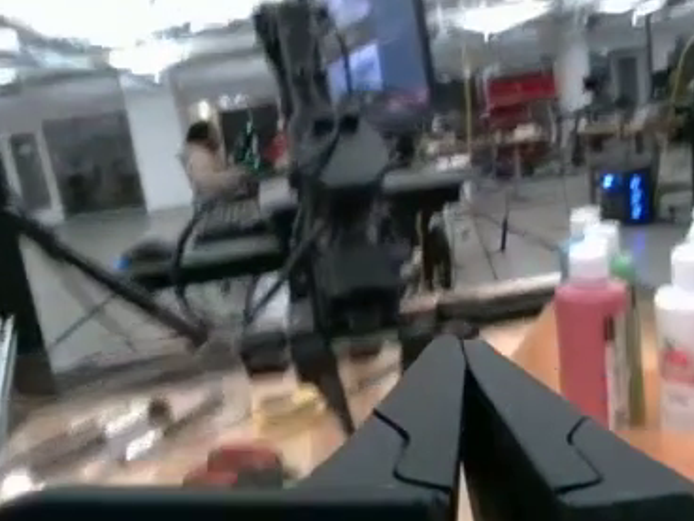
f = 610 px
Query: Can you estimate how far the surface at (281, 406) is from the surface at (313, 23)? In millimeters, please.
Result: 382 millimeters
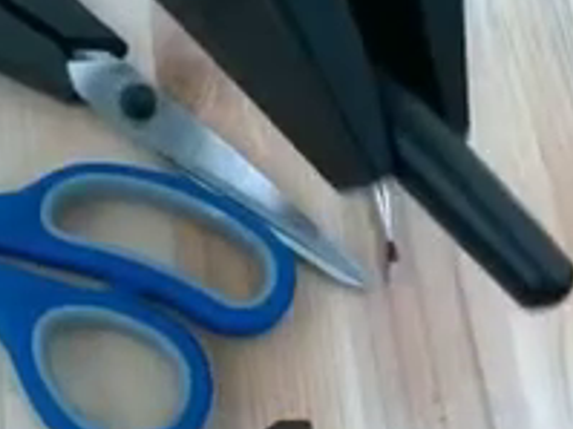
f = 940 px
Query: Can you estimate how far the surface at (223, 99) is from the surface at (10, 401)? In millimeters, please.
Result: 102 millimeters
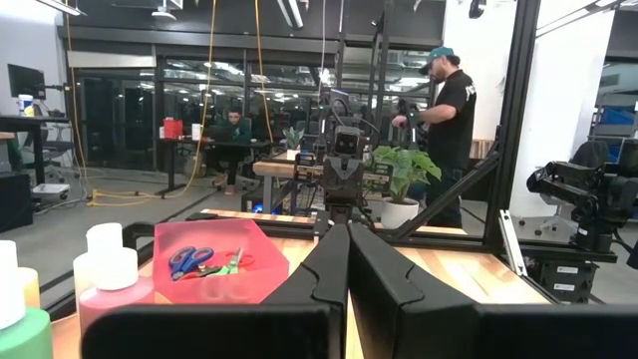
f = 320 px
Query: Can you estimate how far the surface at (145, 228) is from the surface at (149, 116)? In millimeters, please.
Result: 4476 millimeters
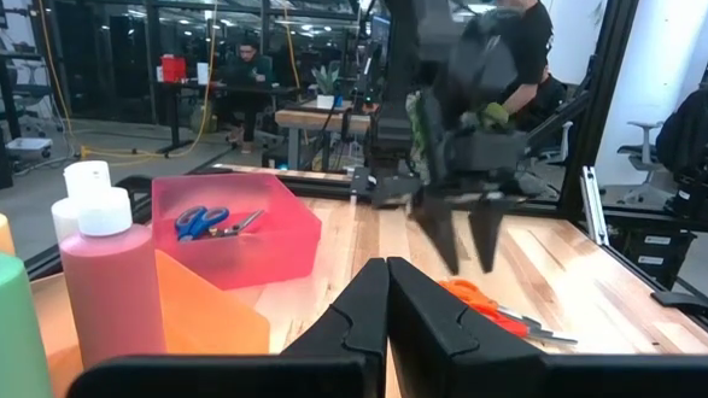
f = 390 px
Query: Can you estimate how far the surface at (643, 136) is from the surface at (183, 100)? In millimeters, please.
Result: 4368 millimeters
